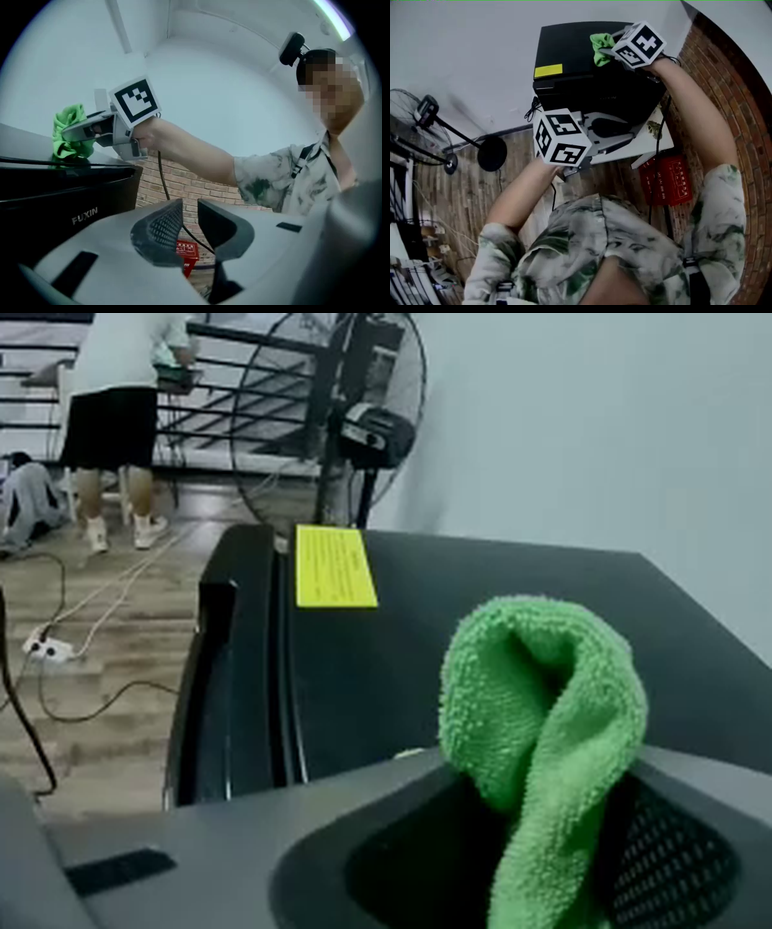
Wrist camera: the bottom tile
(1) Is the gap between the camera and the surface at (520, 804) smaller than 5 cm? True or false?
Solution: False
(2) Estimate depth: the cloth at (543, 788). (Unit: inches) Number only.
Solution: 3.4
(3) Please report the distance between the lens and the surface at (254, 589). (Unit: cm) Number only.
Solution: 21.3
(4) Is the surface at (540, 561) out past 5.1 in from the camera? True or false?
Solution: True
